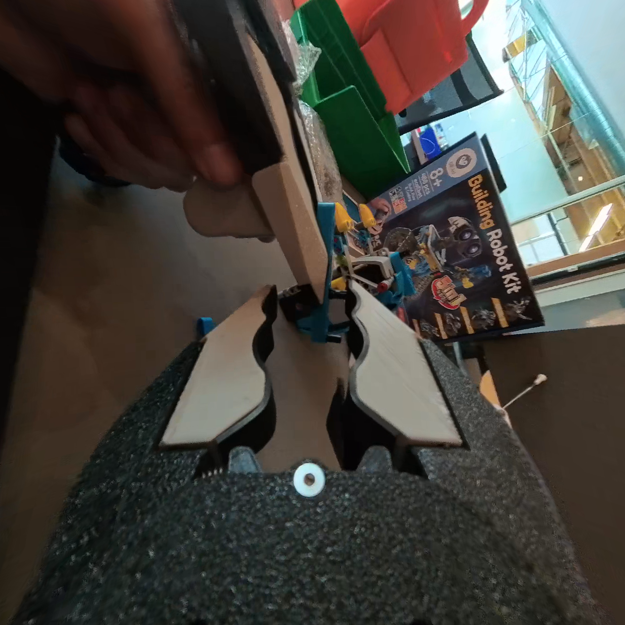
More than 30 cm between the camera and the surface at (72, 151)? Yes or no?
No
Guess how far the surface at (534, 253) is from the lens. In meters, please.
Around 3.728 m
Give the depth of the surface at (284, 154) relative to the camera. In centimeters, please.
Around 9.5 cm
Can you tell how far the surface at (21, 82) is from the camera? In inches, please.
Around 4.6 in
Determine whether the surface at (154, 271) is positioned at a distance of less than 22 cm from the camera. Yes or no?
Yes
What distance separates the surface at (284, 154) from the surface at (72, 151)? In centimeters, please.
Around 12.6 cm
